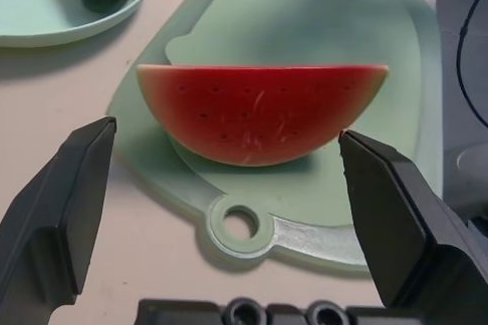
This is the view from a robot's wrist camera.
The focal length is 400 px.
estimated depth of the wedge at pixel [263, 112] = 20.9 centimeters
object length the wedge at pixel [263, 112] = 11.6 centimeters
